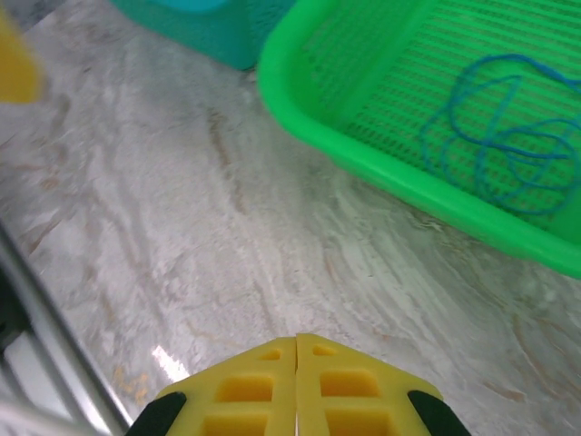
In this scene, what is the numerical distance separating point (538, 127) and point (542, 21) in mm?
115

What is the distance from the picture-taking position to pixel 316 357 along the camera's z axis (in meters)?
0.077

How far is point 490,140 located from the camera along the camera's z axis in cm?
27.7

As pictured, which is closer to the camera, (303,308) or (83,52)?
(303,308)

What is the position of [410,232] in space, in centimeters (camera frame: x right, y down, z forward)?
(9.0, 1.1, 26.8)

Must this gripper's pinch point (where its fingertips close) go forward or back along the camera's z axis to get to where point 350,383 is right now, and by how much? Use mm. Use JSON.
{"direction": "back", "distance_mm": 22}

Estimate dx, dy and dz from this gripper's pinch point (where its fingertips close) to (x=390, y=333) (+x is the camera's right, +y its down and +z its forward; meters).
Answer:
(0.067, 0.044, 0.151)

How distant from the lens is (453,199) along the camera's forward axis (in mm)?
173

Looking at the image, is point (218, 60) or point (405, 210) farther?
point (218, 60)

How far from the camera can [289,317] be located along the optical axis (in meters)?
0.261

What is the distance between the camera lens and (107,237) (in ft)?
1.034

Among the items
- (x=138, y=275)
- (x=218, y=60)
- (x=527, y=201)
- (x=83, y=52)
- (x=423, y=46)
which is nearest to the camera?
(x=527, y=201)

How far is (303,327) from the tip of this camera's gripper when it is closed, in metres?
0.169

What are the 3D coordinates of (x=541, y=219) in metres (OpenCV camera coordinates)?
(0.178, 0.001, 0.250)

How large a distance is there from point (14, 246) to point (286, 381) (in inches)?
14.53

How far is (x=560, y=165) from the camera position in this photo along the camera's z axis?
0.261 meters

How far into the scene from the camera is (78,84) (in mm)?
399

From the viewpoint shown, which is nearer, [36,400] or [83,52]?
[36,400]

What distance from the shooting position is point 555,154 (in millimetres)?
261

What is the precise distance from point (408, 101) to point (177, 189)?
21.9 centimetres

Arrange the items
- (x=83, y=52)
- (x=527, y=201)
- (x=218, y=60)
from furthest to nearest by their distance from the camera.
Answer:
(x=83, y=52)
(x=218, y=60)
(x=527, y=201)

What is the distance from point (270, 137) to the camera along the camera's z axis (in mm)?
324

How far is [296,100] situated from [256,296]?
5.74 inches

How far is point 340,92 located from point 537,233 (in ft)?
0.640

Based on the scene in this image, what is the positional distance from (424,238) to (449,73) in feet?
0.508

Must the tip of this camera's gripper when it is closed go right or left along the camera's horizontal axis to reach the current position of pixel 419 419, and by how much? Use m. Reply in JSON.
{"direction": "right", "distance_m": 0.019}

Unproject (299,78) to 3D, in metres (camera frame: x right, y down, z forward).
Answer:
(0.005, -0.098, 0.248)
